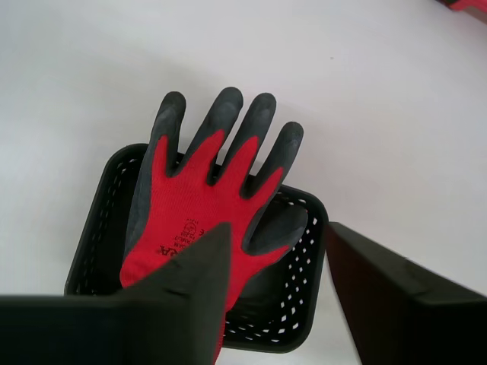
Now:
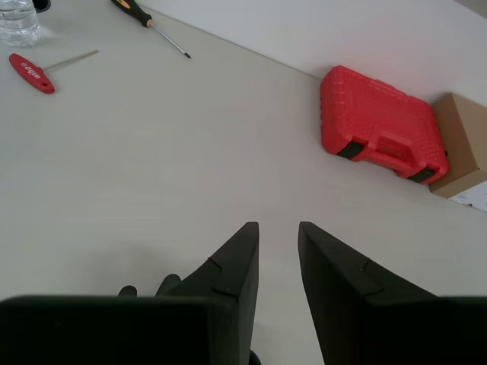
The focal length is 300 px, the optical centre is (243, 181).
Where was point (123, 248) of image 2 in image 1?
[162, 69]
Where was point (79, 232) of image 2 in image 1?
[107, 41]
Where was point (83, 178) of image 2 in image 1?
out of view
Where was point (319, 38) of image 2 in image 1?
out of view
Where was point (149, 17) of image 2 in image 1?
out of view
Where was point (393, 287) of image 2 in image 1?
on the gripper
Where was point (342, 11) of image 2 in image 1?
out of view
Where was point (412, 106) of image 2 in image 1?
out of view
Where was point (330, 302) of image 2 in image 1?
on the gripper
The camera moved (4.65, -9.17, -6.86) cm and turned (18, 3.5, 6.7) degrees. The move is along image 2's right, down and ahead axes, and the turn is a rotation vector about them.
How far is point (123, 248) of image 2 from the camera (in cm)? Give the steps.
In image 1: (162, 69)
Lens distortion: small
Corrected for the turn = (162, 69) rotated by (-18, -3.5, -6.7) degrees = (141, 177)
Disparity in y = 177 - 248 = -71 px
Pixels from centre = 177 - 181 = -4 px
Depth = (focal length * move down - pixels from centre * move ahead) / disparity = (300 * (-9.17) - (-4) * (-6.86)) / (-71) = (-2751 - 27.44) / (-71) = -2778.44 / (-71) = 39.1 cm
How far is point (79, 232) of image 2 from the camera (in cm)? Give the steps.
In image 1: (107, 41)
Lens distortion: small
Corrected for the turn = (107, 41) rotated by (-18, -3.5, -6.7) degrees = (87, 158)
Disparity in y = 158 - 232 = -74 px
Pixels from centre = 158 - 181 = -23 px
Depth = (focal length * move down - pixels from centre * move ahead) / disparity = (300 * (-9.17) - (-23) * (-6.86)) / (-74) = (-2751 - 157.78) / (-74) = -2908.78 / (-74) = 39.3 cm
